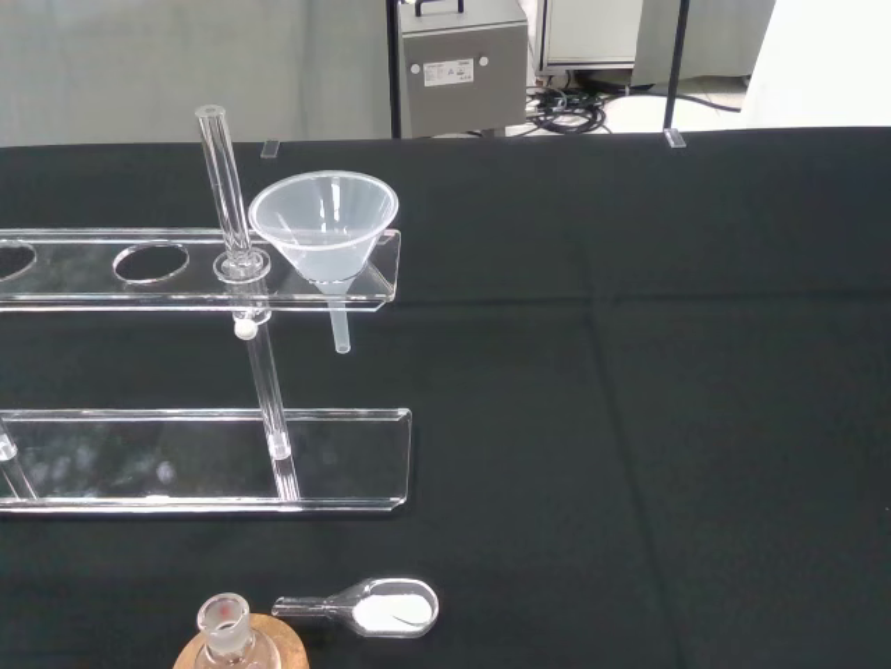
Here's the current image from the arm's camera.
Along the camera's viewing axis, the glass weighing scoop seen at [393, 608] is 55.4 centimeters out.
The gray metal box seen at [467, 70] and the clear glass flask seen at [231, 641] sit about 192.4 centimeters from each other.
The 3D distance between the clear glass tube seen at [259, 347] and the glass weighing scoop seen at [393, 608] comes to 19.3 centimeters.
